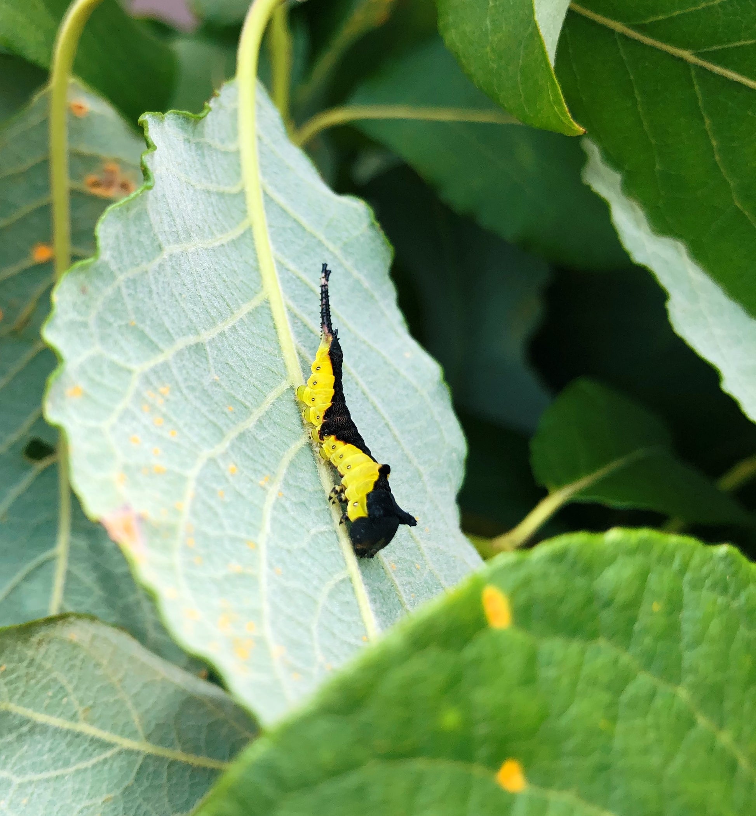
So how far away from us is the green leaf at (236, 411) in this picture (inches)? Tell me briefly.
About 2.4 inches from the camera.

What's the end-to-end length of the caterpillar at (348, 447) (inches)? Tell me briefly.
I make the caterpillar at (348, 447) about 0.7 inches.

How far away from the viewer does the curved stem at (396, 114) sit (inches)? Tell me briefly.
Somewhere near 3.7 inches.

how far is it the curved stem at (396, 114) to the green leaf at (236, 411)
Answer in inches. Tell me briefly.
roughly 1.7 inches

